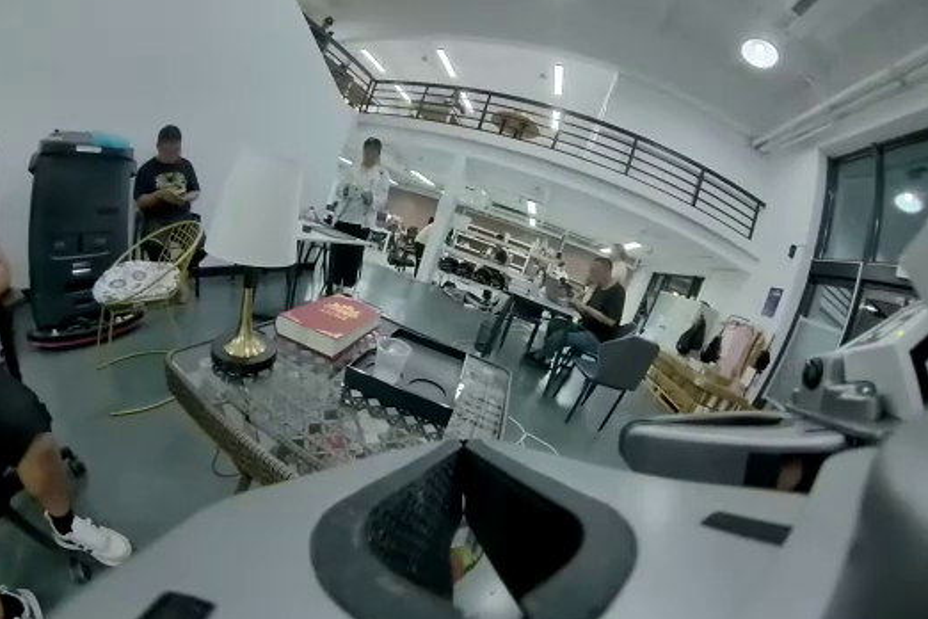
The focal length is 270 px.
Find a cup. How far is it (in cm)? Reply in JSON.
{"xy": [392, 353], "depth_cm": 53.5}
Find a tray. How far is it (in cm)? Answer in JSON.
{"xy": [424, 390], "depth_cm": 53.6}
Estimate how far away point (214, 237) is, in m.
0.321
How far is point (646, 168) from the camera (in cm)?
349.0
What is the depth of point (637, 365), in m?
1.587
